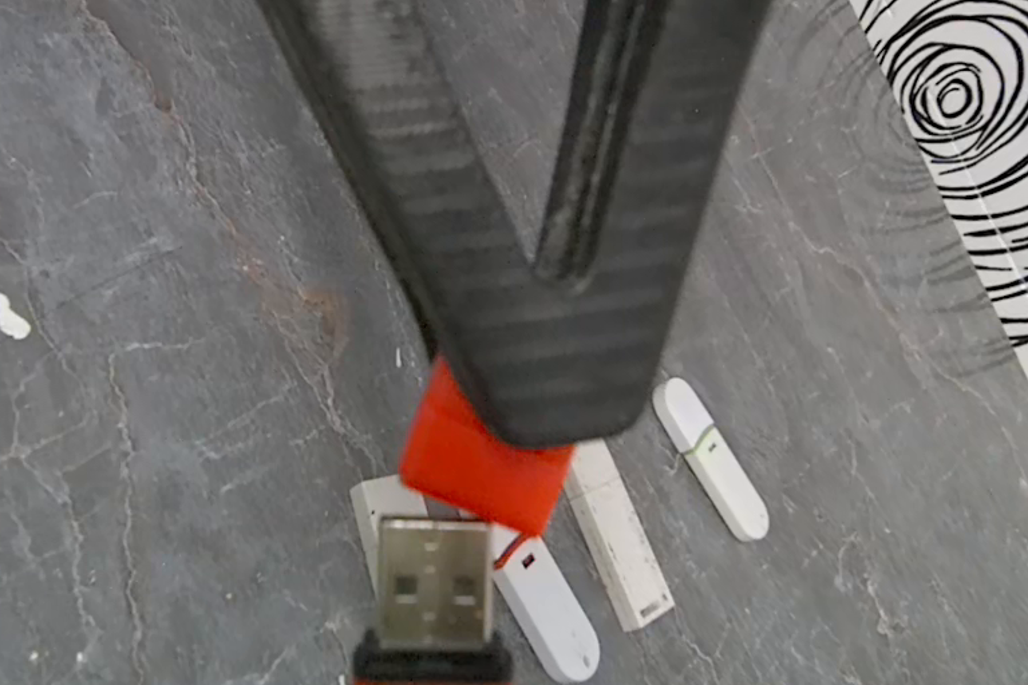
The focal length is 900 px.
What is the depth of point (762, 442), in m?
0.345
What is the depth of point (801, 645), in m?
0.313
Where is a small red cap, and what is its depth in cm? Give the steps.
Position in the image: (499, 482)
Endpoints: (415, 420), (564, 481)
Size in pixels = √((564 − 415)² + (481 − 420)²) = 161 px
Physical size ≈ 1.7 cm
Distance = focal length × physical size ÷ size in pixels = 900 × 1.7 ÷ 161 = 9.5 cm
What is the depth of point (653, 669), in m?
0.272
